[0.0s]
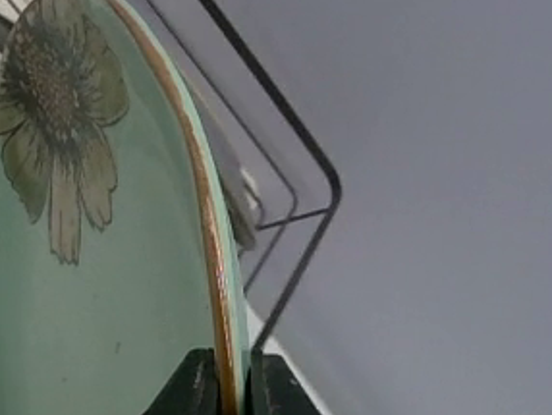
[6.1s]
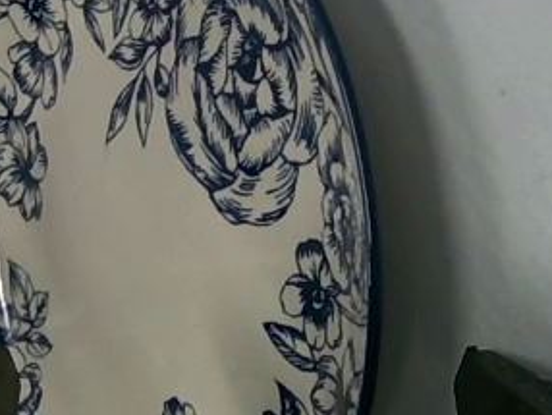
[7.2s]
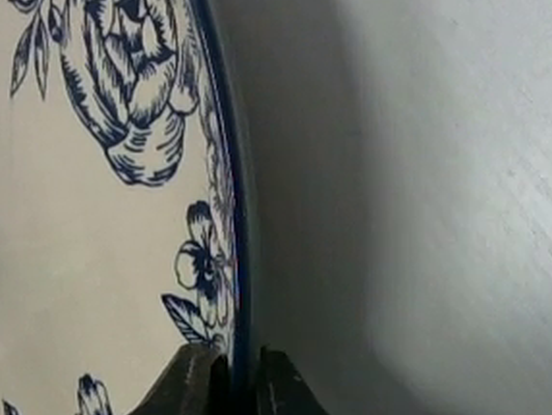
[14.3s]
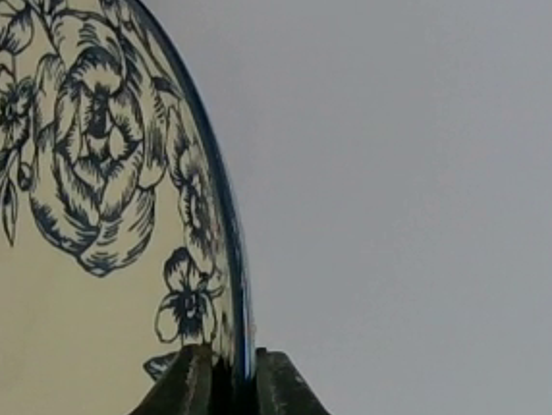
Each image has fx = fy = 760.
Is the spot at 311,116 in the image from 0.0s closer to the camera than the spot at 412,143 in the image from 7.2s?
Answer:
no
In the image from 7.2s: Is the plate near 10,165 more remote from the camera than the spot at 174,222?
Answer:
yes
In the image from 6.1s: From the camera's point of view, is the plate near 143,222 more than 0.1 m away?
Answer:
yes
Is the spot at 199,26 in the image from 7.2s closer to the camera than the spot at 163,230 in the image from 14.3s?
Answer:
yes
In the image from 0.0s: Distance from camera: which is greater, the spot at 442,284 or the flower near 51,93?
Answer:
the spot at 442,284
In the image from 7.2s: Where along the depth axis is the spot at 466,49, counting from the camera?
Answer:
0.11 m
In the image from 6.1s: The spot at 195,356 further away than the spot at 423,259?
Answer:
yes
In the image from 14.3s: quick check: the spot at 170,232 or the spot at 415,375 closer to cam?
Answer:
the spot at 170,232
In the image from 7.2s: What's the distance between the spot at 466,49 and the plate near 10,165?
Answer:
0.15 m
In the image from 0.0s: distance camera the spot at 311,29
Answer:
0.54 m
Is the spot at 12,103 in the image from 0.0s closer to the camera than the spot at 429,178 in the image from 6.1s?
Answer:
no
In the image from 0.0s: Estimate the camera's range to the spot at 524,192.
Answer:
0.54 m
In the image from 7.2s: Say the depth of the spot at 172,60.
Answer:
0.15 m
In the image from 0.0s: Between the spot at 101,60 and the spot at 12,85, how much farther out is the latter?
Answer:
0.04 m
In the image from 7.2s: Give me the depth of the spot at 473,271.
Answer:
0.11 m
